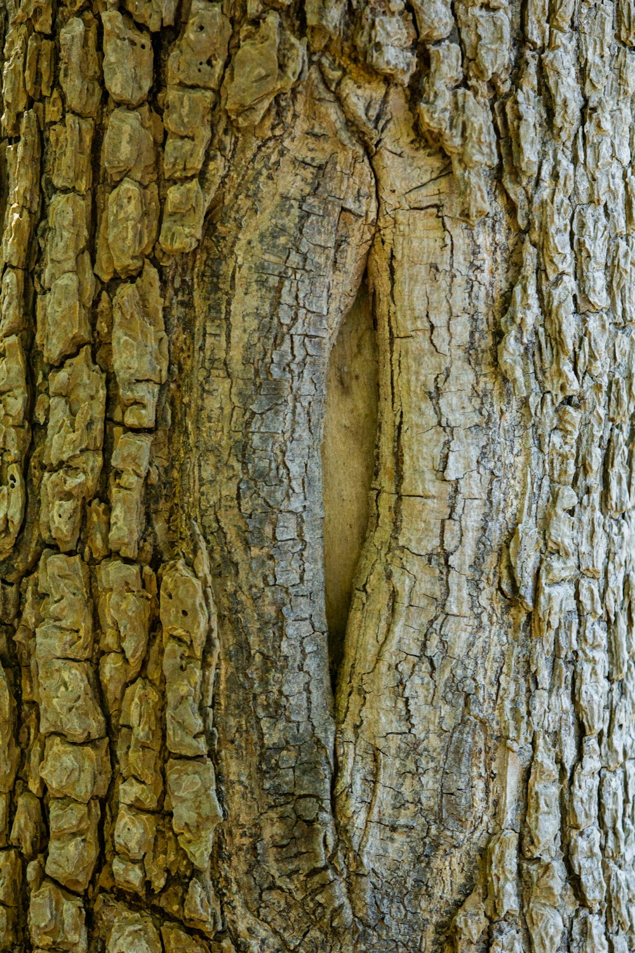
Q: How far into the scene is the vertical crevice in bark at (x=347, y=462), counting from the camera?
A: 528 mm
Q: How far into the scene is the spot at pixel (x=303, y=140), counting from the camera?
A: 478 mm
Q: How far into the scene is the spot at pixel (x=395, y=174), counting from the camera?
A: 489 mm
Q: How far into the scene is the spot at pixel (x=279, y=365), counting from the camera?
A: 492 mm
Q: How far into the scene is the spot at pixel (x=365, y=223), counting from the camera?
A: 496 mm
